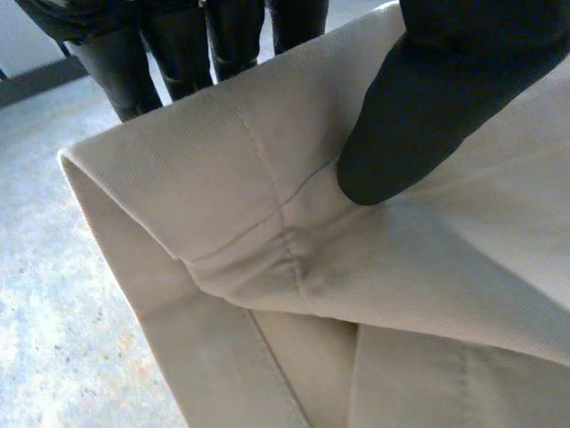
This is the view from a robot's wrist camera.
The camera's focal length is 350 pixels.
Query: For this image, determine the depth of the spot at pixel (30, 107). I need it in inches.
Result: About 42.0 in from the camera.
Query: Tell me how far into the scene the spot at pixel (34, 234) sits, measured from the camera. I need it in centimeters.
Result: 77.2 cm.
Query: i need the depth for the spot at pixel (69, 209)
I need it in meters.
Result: Estimated at 0.806 m.
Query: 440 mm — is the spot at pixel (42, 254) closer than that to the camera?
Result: no
